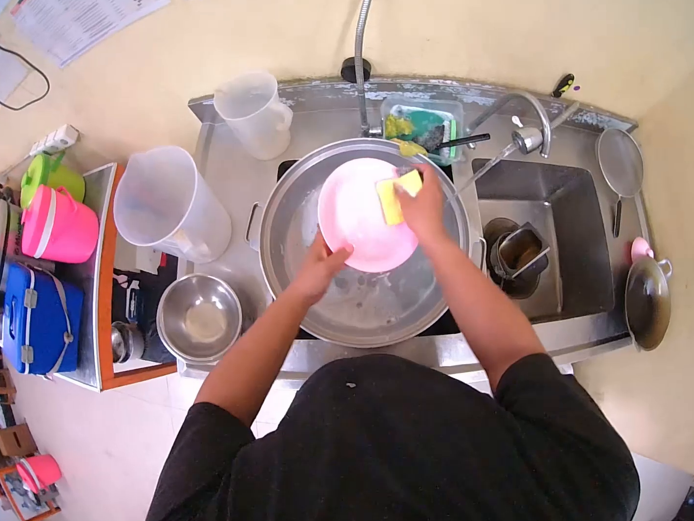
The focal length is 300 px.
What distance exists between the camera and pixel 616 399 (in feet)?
3.020

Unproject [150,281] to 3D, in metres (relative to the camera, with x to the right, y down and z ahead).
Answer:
(-1.150, 0.128, 1.489)

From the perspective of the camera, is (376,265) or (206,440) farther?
(376,265)

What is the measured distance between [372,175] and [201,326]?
20.93 inches

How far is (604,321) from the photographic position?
65.9 cm

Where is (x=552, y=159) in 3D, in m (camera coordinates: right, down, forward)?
(0.644, -0.316, 0.743)

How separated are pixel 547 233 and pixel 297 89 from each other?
40.05 inches

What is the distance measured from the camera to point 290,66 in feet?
2.144

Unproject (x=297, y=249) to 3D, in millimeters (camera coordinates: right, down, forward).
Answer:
(-136, -31, 825)

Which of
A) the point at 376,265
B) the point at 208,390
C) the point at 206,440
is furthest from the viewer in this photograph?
the point at 376,265

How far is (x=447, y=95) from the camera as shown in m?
0.687

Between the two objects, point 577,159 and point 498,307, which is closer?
point 498,307

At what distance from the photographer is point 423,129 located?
0.735 metres

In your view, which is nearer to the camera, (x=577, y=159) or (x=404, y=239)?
(x=404, y=239)

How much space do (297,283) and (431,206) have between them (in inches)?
9.84

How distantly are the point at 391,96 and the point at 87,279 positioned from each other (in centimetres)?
109.4

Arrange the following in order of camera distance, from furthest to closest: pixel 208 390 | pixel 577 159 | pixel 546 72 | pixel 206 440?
1. pixel 577 159
2. pixel 546 72
3. pixel 208 390
4. pixel 206 440

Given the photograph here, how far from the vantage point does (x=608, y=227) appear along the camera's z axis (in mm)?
682

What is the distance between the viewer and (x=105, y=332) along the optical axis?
74.9 cm

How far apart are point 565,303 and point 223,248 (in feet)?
3.743

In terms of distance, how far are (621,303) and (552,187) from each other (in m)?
0.519

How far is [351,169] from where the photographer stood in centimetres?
53.1

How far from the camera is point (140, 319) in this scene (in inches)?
54.23
